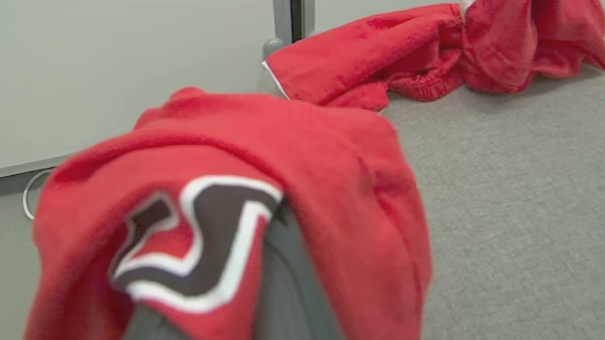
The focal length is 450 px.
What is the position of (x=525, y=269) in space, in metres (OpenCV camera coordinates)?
(0.113, 0.051, 0.249)

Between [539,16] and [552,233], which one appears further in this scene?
[539,16]

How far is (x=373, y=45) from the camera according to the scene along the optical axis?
347mm

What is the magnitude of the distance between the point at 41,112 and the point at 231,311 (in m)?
0.811

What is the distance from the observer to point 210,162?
0.250 ft

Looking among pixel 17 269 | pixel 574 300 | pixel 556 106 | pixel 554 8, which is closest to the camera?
pixel 574 300

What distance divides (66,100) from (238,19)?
335 millimetres

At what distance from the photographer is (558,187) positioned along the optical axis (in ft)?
0.941

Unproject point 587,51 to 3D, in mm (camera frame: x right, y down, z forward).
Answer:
(210, -89, 350)

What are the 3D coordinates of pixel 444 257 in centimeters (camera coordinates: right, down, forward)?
(7.7, 4.8, 26.2)

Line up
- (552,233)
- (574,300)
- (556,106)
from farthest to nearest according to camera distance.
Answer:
(556,106), (552,233), (574,300)

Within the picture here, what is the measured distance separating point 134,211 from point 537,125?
0.324 m

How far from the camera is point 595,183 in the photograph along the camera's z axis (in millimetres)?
286

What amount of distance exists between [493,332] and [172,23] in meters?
0.645

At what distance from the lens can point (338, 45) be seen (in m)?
0.398

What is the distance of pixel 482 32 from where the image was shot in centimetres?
33.9

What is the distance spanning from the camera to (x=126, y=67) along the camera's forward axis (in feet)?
2.374

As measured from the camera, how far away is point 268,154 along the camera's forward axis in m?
0.081

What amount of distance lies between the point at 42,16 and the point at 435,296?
2.234ft

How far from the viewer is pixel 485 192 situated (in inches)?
11.37

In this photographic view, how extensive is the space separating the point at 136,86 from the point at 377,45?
0.537 m

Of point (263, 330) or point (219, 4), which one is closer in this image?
point (263, 330)

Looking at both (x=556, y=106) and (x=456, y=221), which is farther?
(x=556, y=106)
